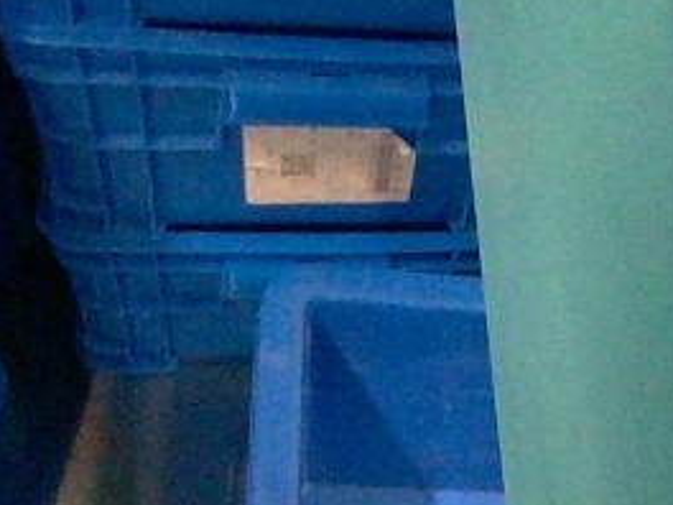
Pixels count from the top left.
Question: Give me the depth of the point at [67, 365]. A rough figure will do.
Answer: Its depth is about 67 cm.

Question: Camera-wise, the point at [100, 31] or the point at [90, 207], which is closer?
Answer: the point at [100, 31]

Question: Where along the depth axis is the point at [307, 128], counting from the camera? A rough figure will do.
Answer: Depth: 51 cm.

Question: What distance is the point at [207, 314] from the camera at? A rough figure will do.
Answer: Estimated at 64 cm.

